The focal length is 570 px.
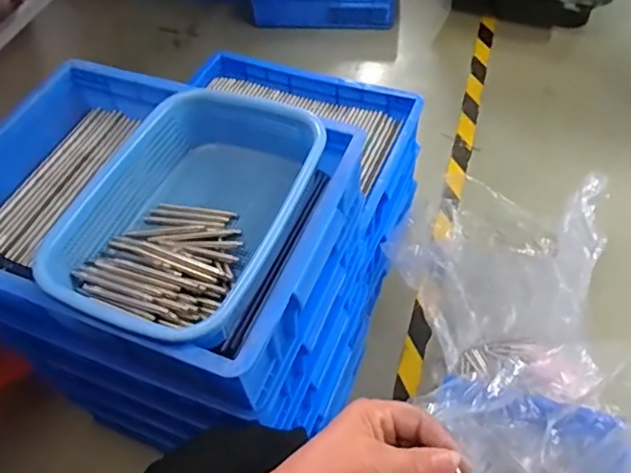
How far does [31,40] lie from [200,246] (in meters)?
1.297

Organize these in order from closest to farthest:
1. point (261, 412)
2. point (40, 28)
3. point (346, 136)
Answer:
1. point (261, 412)
2. point (346, 136)
3. point (40, 28)

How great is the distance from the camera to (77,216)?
558 mm

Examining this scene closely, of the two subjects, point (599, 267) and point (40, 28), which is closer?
point (599, 267)

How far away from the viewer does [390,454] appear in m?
0.373

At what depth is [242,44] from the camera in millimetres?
1607

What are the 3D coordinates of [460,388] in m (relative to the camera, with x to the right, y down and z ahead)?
(0.165, 0.173, 0.648)

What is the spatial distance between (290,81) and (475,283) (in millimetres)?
478

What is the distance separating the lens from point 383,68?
1465 millimetres

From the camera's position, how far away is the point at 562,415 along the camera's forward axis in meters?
0.668

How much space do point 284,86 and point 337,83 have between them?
9.3 centimetres

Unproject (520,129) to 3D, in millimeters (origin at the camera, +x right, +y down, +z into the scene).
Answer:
(474, -246, 1301)

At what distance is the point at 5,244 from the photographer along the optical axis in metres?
0.618

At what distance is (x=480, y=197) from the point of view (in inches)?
43.95

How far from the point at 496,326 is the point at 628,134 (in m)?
0.639

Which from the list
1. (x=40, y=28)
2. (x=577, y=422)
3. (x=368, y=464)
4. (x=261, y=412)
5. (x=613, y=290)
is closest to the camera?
(x=368, y=464)

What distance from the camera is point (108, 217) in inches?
23.49

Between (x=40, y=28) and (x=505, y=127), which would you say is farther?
(x=40, y=28)

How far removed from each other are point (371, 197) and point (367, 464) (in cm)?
48.7

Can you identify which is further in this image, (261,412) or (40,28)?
(40,28)

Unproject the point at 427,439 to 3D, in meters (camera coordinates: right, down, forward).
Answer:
(0.077, 0.139, 0.390)

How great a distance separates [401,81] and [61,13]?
38.01 inches

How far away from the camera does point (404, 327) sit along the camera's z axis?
1.008 m
